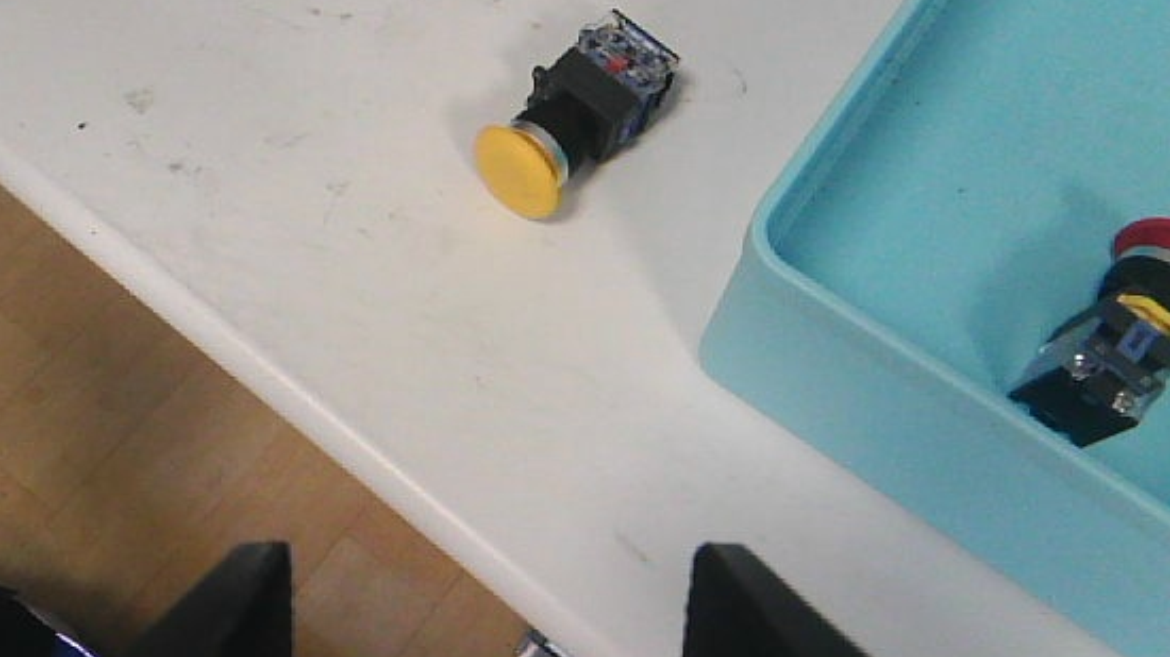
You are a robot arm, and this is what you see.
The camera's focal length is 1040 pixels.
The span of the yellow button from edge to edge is 3.7 cm.
